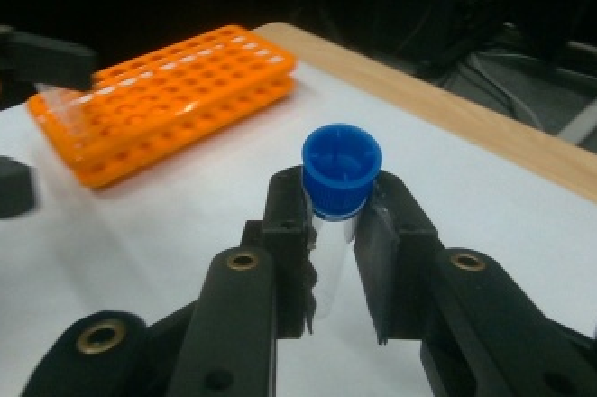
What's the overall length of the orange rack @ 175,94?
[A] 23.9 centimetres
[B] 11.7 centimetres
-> [A] 23.9 centimetres
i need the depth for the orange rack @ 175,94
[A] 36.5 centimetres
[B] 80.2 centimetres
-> [A] 36.5 centimetres
